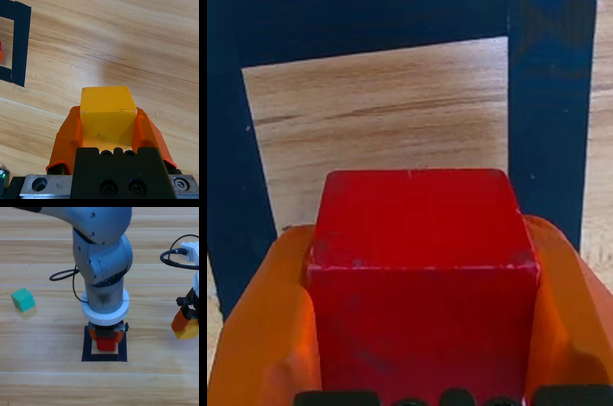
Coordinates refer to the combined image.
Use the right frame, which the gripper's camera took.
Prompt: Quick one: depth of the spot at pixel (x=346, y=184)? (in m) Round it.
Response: 0.13 metres

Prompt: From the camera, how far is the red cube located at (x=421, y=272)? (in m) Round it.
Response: 0.11 metres

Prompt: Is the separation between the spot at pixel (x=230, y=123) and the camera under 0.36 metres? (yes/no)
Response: Yes

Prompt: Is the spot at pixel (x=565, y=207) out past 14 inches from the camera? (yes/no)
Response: No

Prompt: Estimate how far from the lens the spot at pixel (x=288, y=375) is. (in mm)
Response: 96 millimetres

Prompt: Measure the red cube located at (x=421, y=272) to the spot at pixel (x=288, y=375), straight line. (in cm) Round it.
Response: 3 centimetres

